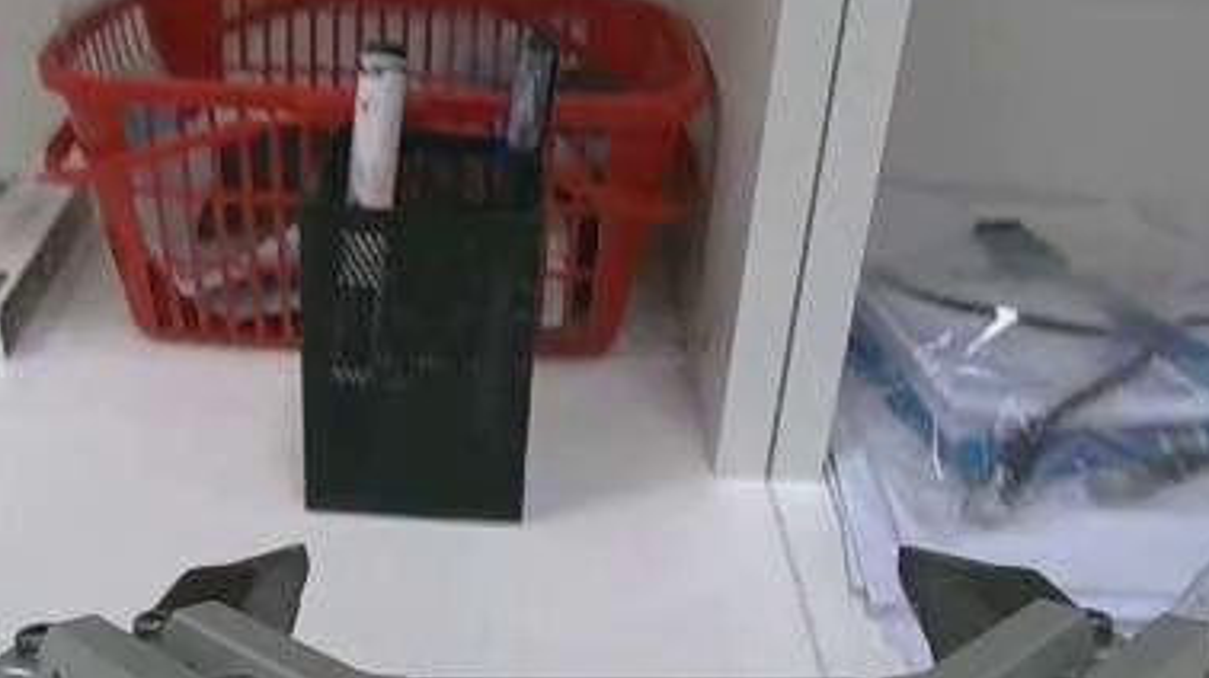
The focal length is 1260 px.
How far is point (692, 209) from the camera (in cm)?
51.9
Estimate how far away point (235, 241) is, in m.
0.473
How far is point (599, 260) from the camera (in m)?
0.480
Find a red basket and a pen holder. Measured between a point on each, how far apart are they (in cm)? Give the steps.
Red basket: at (158, 84), depth: about 43.0 cm
Pen holder: at (420, 292), depth: about 37.4 cm
Difference in the image plane: about 12.0 cm
Depth difference = 43.0 - 37.4 = 5.6 cm
Distance = sqrt(difference in the image plane^2 + depth difference^2) = sqrt(12.0^2 + 5.6^2) = 13.2 cm
